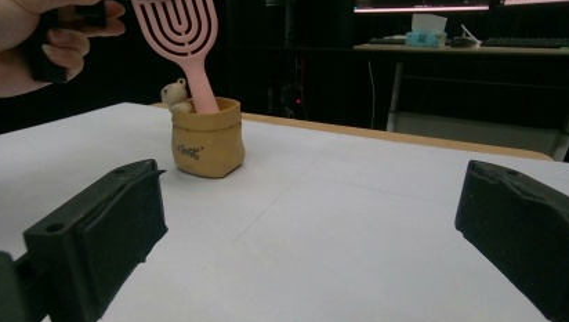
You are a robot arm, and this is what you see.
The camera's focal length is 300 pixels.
The small tan pouch-shaped holder near column 207, row 137 is how far from the camera? Answer: Around 31.8cm.
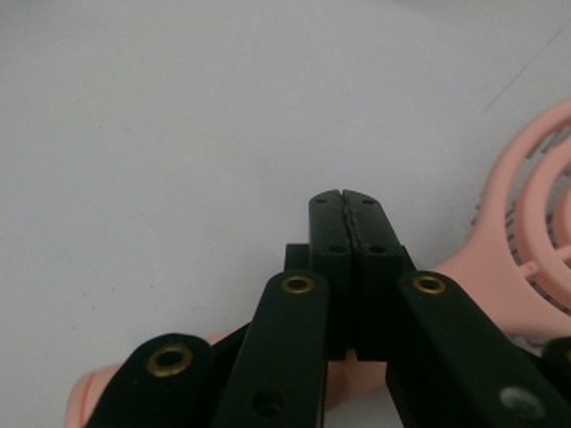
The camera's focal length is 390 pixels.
The spot at column 397, row 305 is how far from the camera? Answer: Around 7.4cm.
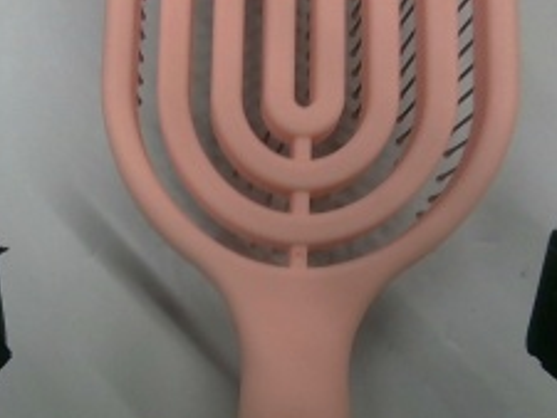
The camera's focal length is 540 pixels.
The spot at column 181, row 340 is how far from the camera? Answer: Around 11.9cm.
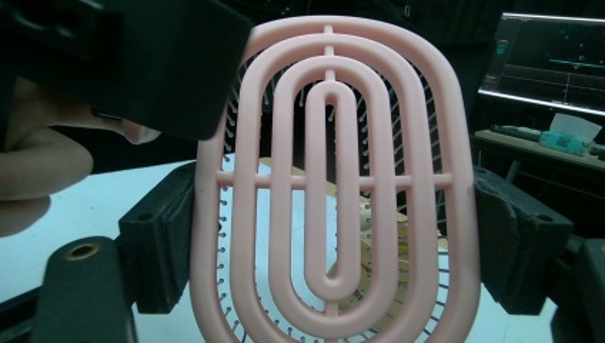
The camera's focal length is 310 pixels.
The lit monitor near column 550, row 60 is how far from the camera? Answer: Around 127.3cm.
